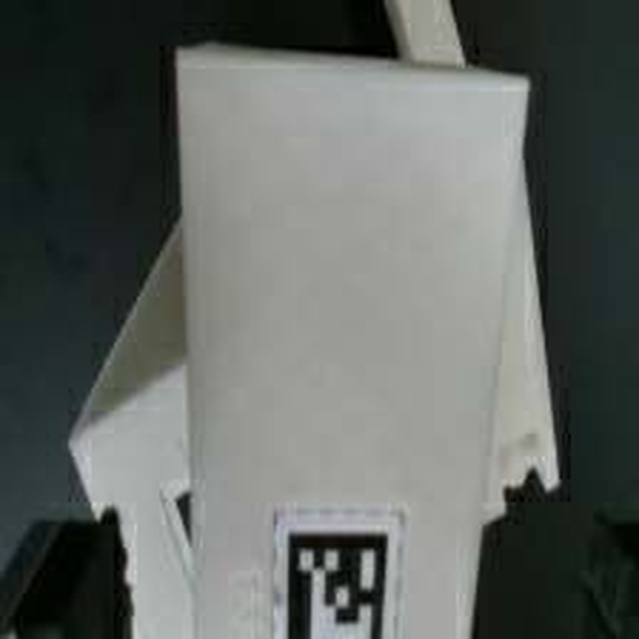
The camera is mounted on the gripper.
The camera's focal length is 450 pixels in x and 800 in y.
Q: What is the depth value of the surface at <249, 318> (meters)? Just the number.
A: 0.079
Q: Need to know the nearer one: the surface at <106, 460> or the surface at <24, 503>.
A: surface at <106, 460>
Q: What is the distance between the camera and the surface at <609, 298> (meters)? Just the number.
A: 0.267
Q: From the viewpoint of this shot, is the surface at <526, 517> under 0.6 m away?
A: yes
